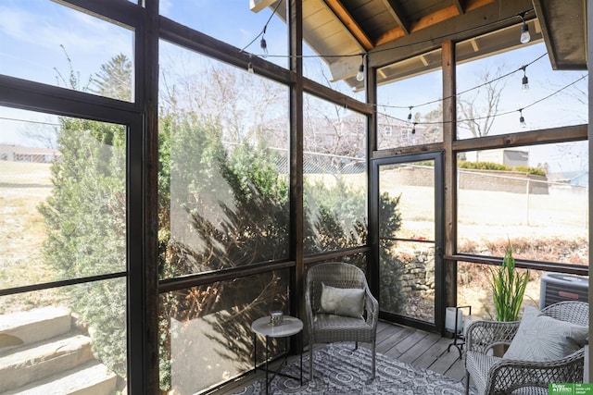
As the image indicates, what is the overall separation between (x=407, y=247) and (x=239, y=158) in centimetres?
245

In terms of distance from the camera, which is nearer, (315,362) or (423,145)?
(315,362)

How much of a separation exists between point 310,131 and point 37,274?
270 centimetres

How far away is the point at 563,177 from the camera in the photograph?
9.96 ft

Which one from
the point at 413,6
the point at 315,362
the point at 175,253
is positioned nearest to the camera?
the point at 175,253

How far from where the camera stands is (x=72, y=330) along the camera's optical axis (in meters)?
1.89

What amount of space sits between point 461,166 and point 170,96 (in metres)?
3.12

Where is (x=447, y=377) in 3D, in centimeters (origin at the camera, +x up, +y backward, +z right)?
(-157, -276, 132)

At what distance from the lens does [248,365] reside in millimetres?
2836

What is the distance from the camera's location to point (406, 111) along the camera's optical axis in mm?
4047

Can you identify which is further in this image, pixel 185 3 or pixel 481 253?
pixel 481 253

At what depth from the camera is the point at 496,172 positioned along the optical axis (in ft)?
11.2

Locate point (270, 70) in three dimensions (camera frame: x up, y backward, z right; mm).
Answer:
(1222, -3057, -254)

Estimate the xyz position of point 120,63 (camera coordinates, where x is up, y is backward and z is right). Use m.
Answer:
(0.90, -2.12, -1.17)

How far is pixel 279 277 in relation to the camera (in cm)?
314

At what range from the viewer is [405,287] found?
4023 millimetres

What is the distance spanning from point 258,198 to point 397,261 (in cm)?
216

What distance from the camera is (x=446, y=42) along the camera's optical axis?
12.1ft

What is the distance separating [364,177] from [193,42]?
2665 mm

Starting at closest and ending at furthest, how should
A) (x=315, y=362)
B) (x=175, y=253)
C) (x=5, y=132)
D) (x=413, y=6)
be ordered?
1. (x=5, y=132)
2. (x=175, y=253)
3. (x=315, y=362)
4. (x=413, y=6)

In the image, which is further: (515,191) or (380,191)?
(380,191)

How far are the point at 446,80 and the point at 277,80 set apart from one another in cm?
200

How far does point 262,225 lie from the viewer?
3020 mm
